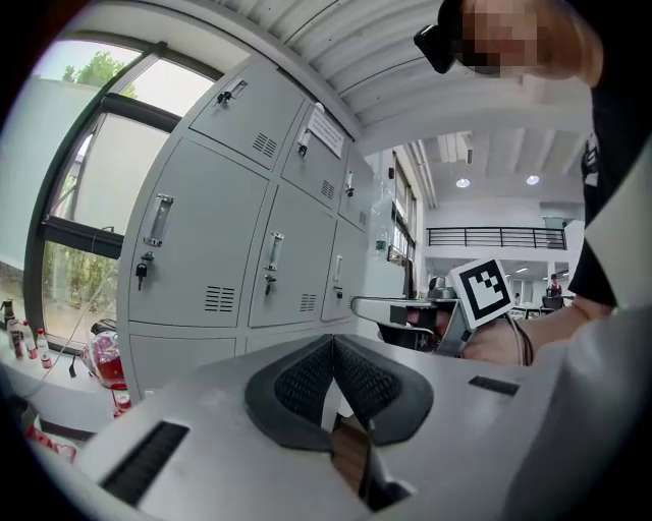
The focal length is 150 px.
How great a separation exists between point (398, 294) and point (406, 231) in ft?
13.082

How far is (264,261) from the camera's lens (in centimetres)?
40.7

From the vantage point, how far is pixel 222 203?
0.315 m

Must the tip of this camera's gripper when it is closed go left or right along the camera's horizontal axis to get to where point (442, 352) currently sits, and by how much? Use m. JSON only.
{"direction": "right", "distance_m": 0.110}

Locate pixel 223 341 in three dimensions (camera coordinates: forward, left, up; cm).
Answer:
(31.9, 26.4, -20.8)

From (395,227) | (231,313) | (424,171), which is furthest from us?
(424,171)

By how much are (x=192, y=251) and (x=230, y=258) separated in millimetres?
92

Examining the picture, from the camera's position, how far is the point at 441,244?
18.739 feet

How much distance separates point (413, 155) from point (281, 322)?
5.946 metres

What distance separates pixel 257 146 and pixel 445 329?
22.08 inches

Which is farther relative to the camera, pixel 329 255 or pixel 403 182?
pixel 403 182

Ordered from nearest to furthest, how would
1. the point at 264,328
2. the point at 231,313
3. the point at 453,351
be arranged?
the point at 453,351, the point at 231,313, the point at 264,328

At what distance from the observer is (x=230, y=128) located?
294 mm

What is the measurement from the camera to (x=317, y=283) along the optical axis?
1.846 ft

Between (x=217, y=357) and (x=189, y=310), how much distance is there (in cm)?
14.3

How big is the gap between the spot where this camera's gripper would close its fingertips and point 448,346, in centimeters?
11.7

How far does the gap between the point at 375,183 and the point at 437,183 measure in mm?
6705

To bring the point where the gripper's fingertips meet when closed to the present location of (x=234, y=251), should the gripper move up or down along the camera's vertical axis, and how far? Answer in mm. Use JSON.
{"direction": "up", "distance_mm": 73}

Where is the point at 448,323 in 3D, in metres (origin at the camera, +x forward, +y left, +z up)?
(0.122, -0.118, -0.062)

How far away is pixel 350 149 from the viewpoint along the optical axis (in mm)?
710

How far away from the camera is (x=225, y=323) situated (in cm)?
32.7

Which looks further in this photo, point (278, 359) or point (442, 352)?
point (442, 352)

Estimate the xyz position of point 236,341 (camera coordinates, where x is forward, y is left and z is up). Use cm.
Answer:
(34.5, 24.1, -21.7)

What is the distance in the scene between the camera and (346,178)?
688 mm

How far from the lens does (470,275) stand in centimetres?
12.3

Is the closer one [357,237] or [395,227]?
[357,237]

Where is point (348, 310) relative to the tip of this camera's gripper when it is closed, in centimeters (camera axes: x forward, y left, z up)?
(62.0, -9.6, -19.9)
